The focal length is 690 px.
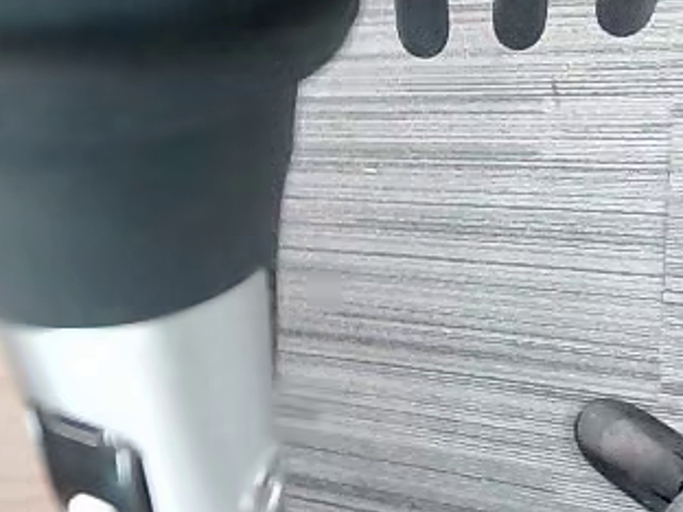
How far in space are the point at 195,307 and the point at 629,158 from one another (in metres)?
0.565

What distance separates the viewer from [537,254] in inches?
22.77

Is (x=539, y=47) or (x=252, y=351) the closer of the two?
(x=252, y=351)

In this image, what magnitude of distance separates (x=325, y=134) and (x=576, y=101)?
9.17 inches

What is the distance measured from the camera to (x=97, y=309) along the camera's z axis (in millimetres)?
66

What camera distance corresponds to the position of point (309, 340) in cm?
63.7

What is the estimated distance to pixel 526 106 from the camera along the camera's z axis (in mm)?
600

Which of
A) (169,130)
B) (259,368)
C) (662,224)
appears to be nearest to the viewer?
(169,130)

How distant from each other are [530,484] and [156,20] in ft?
1.849

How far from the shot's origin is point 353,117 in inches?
25.77

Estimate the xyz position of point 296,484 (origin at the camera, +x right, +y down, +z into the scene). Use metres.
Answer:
(-0.039, 0.202, 0.620)

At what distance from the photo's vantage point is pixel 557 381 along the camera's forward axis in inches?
21.99

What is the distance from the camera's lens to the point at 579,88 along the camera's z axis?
587 mm

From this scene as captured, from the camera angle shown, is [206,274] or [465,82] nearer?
[206,274]

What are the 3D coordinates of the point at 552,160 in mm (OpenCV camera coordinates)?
(182, -82, 586)

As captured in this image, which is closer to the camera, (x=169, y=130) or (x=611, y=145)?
(x=169, y=130)

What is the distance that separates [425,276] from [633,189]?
0.189 m

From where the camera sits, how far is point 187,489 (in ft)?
0.268

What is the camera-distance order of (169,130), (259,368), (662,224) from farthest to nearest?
(662,224)
(259,368)
(169,130)

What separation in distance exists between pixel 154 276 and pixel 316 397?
574 mm

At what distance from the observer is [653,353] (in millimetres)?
538

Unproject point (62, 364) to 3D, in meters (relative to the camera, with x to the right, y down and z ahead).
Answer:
(-0.027, 0.011, 0.070)

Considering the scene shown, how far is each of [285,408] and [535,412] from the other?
0.221 metres
